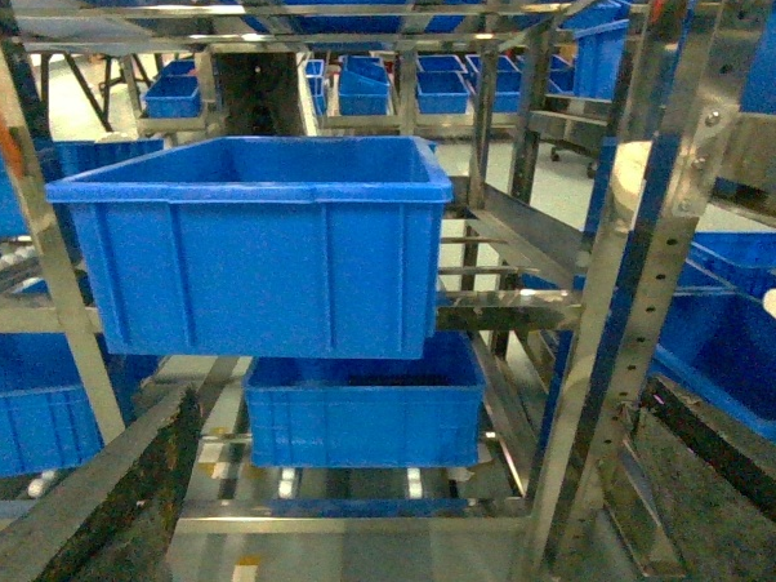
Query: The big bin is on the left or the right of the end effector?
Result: left
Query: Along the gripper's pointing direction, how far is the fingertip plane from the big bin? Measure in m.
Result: ~0.336 m
